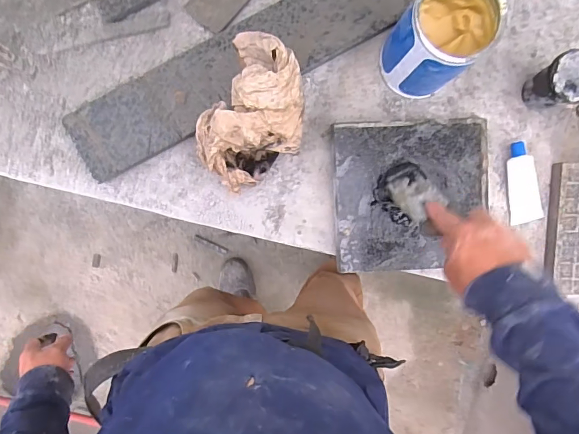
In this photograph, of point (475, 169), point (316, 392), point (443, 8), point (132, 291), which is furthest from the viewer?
point (132, 291)

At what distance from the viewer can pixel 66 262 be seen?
121.9cm

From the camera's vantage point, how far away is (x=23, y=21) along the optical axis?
20.41 inches

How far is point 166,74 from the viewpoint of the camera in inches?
20.93

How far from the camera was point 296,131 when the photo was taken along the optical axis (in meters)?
0.480

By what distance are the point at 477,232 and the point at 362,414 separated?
0.688 feet

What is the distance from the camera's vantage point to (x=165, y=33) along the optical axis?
557mm

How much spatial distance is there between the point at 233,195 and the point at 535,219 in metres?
0.421

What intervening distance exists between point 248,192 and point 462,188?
0.286 metres

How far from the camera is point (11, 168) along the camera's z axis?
20.85 inches

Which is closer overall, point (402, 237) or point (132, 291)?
point (402, 237)

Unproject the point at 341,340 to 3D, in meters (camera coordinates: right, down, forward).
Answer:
(0.070, 0.169, 0.555)

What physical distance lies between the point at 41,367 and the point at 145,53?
17.12 inches

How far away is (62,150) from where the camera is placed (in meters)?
0.536

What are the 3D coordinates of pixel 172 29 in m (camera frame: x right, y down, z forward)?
(-0.155, -0.243, 0.558)

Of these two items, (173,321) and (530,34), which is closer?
(173,321)

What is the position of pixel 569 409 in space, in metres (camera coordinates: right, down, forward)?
(0.215, 0.150, 0.321)

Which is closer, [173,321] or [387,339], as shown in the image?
[173,321]

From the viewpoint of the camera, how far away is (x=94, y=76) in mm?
545

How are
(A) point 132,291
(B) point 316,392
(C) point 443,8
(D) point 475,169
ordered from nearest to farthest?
(B) point 316,392 → (C) point 443,8 → (D) point 475,169 → (A) point 132,291

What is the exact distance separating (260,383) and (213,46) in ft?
1.377

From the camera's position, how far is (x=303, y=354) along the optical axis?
1.286 feet

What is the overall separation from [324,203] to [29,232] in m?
1.047
